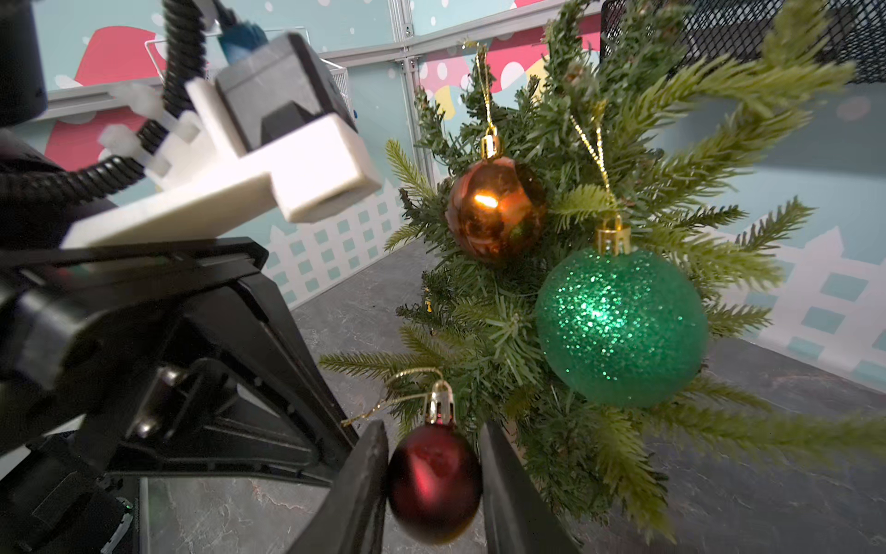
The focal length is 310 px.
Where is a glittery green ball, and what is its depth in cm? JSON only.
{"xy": [623, 322], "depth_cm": 10.2}
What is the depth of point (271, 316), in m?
0.120
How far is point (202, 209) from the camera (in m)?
0.104
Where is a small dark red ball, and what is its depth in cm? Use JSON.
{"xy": [435, 478], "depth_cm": 7.7}
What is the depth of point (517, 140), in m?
0.171
